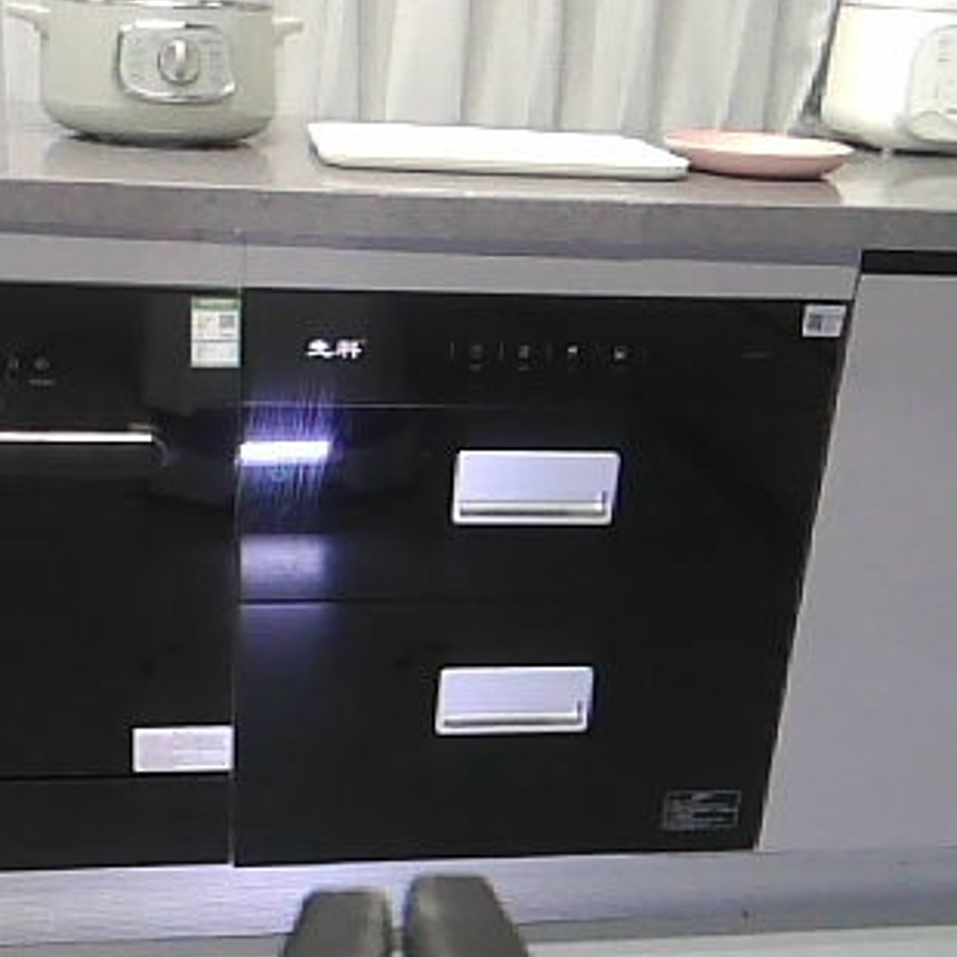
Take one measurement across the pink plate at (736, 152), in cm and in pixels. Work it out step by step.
Real span ≈ 18.1 cm
Edges: (667, 145), (842, 164)
Span in the image = √((842 - 667)² + (164 - 145)²) = 176 px
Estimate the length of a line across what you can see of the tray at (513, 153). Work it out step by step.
Real span ≈ 38.4 cm
Edges: (309, 143), (685, 162)
Span in the image = √((685 - 309)² + (162 - 143)²) = 376 px
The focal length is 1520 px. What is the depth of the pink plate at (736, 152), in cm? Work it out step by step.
Depth = focal length · real span / span in the image = 1520 · 18.1 / 176 = 156.3 cm
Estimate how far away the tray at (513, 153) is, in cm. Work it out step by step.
Depth = focal length · real span / span in the image = 1520 · 38.4 / 376 = 155.2 cm
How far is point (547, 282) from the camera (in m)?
1.423
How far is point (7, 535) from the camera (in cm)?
143.5
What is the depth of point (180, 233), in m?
1.350
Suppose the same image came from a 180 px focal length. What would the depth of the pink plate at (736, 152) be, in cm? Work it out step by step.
Depth = focal length · real span / span in the image = 180 · 18.1 / 176 = 18.5 cm
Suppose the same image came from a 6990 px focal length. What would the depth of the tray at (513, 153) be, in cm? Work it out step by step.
Depth = focal length · real span / span in the image = 6990 · 38.4 / 376 = 713.9 cm
